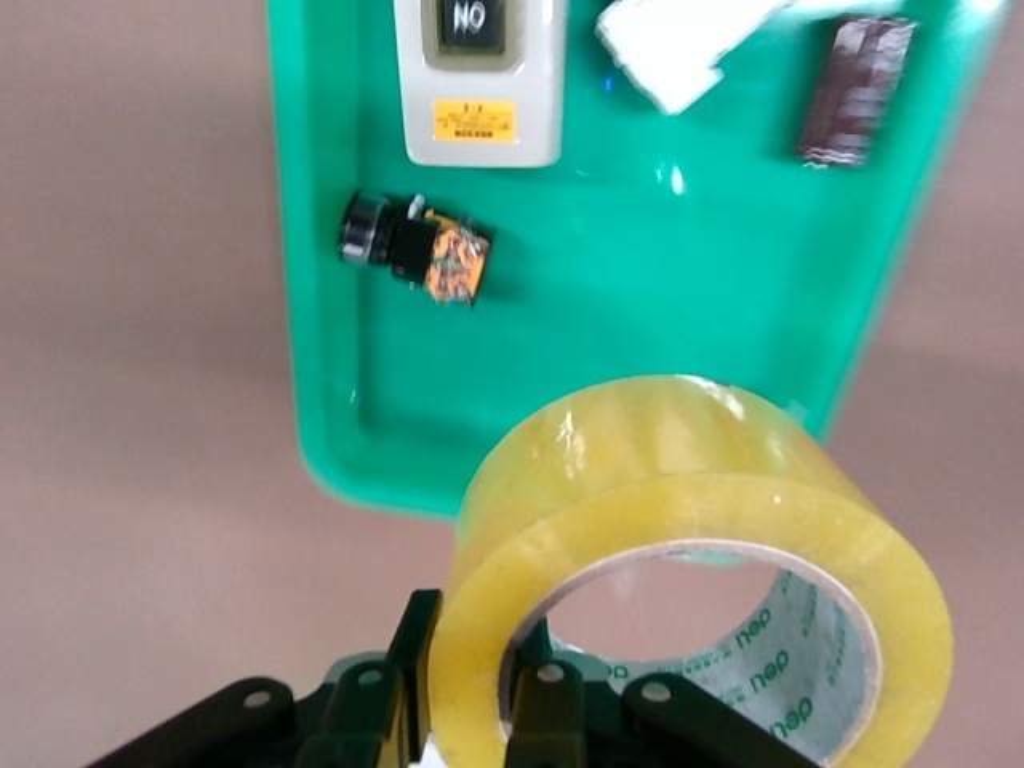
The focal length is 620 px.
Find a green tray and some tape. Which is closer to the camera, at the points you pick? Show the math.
Green tray: pixel (677, 247), depth ~ 29.2 cm
Tape: pixel (652, 464), depth ~ 11.2 cm
Comparison: 11.2 < 29.2
Closer to the camera: tape
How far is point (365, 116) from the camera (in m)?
0.277
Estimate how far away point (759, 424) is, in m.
0.124
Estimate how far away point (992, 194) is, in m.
0.268
